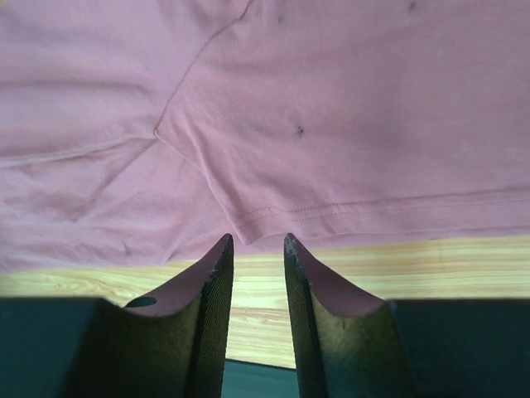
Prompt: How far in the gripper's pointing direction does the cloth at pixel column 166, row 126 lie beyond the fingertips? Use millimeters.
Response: 106 mm.

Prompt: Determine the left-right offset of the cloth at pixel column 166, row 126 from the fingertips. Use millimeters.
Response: Left by 67 mm.

